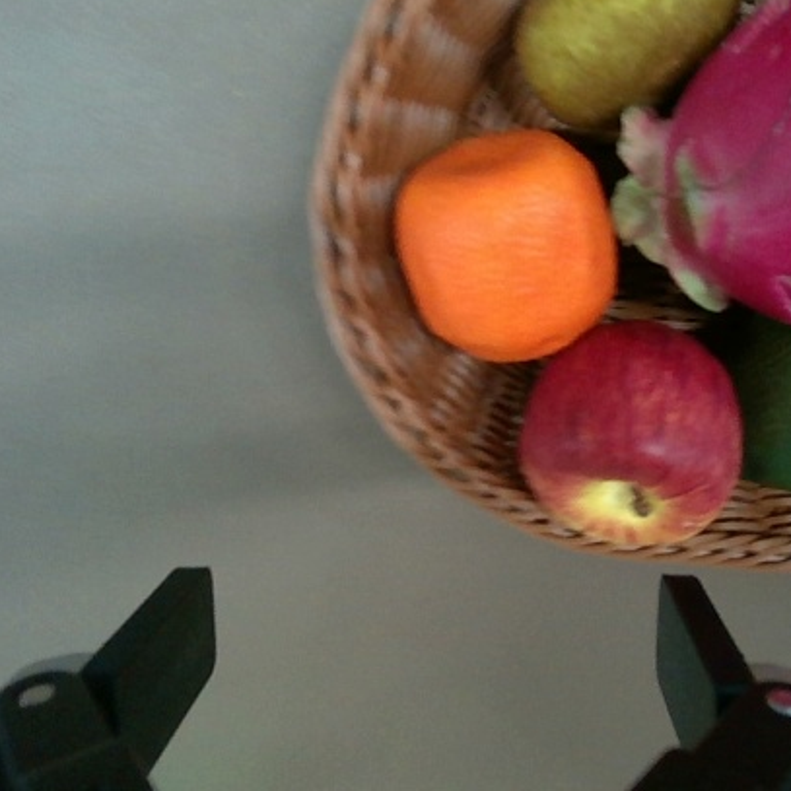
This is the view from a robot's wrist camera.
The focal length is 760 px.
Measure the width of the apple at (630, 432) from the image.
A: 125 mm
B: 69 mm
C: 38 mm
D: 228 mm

B

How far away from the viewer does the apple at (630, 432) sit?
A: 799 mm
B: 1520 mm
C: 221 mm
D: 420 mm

C

